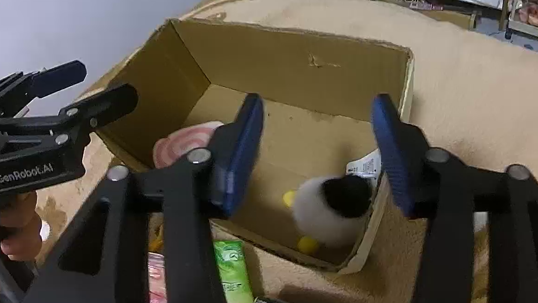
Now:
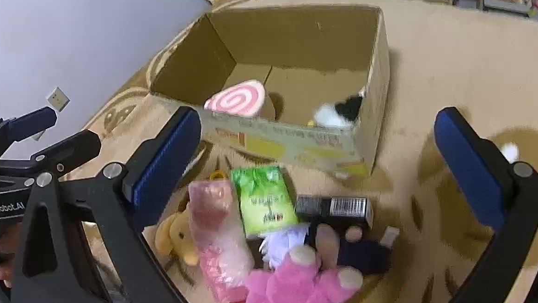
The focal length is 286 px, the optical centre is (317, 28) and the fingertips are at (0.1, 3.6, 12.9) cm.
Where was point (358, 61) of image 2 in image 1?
[366, 110]
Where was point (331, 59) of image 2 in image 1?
[330, 103]
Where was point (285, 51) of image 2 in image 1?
[271, 80]
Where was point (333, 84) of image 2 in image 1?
[326, 134]
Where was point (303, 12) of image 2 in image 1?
[296, 37]
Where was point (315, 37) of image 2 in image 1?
[307, 75]
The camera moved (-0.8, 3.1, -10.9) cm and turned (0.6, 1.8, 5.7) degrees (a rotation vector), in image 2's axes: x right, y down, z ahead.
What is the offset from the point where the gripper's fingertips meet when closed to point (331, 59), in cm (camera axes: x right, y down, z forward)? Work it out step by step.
Match in image 1: (330, 103)
Lens distortion: small
Without the rotation = (330, 103) rotated by (-0.6, -1.8, -5.7) degrees = (329, 105)
Disparity in y = 105 - 59 = 46 px
Pixels from centre = 105 - 28 = 77 px
Depth = (focal length × move down - pixels from centre × move ahead) / disparity = (286 × 3.1 - 77 × (-10.9)) / 46 = (886.6 - (-839.3)) / 46 = 1725.9 / 46 = 37.5 cm
Right of the camera = (x - centre x) × depth / focal length = (331 - 317) × 37.5 / 286 = 1.8 cm
Down from the camera = (y - centre y) × depth / focal length = (59 - 28) × 37.5 / 286 = 4.1 cm
From the fingertips = (right, down, depth) - fingertips = (1.8, 4.1, 37.5) - (0.1, 3.6, 12.9) = (1.7, 0.5, 24.6) cm
Between the fingers? no
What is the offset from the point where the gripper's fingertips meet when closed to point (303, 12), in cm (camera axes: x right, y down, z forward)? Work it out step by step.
Match in image 1: (296, 37)
Lens distortion: small
Without the rotation = (296, 37) rotated by (-0.6, -1.8, -5.7) degrees = (288, 43)
Disparity in y = 43 - 12 = 31 px
Pixels from centre = 43 - 28 = 15 px
Depth = (focal length × move down - pixels from centre × move ahead) / disparity = (286 × 3.1 - 15 × (-10.9)) / 31 = (886.6 - (-163.5)) / 31 = 1050.1 / 31 = 33.9 cm
Right of the camera = (x - centre x) × depth / focal length = (303 - 317) × 33.9 / 286 = -1.7 cm
Down from the camera = (y - centre y) × depth / focal length = (12 - 28) × 33.9 / 286 = -1.9 cm
From the fingertips = (right, down, depth) - fingertips = (-1.7, -1.9, 33.9) - (0.1, 3.6, 12.9) = (-1.8, -5.5, 21.0) cm
Between the fingers? no
